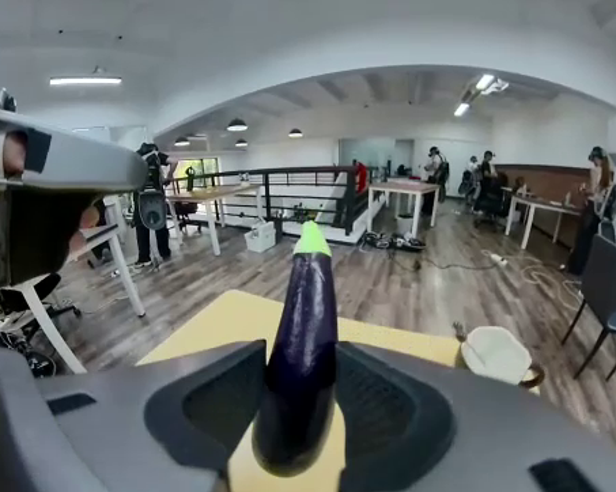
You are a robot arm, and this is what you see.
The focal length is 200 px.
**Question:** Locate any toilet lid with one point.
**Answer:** The camera can't see the toilet lid from here.

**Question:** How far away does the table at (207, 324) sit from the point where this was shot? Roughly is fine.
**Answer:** 0.4 meters

